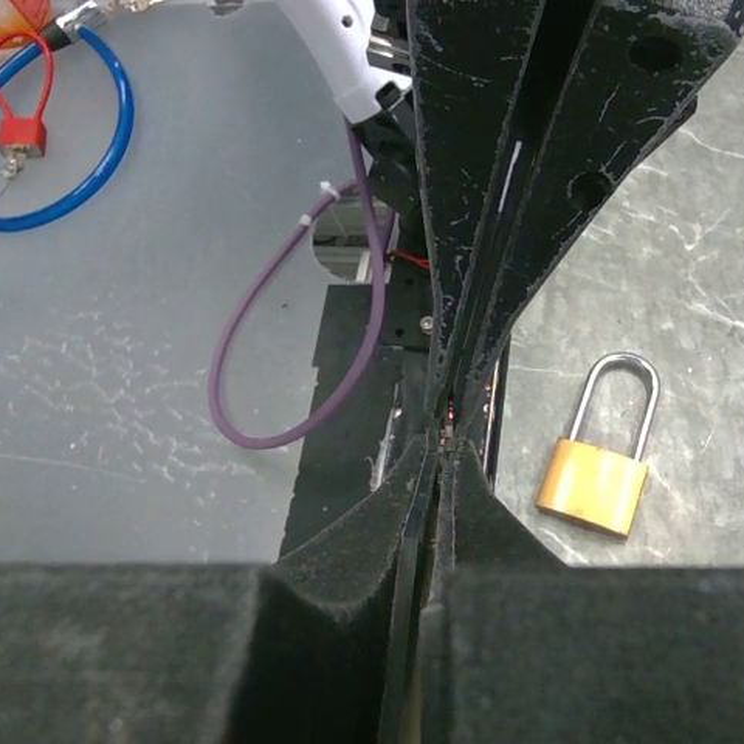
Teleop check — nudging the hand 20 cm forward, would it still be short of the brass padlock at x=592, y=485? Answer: No.
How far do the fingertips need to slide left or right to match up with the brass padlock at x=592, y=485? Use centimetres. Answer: 8 cm to the right.
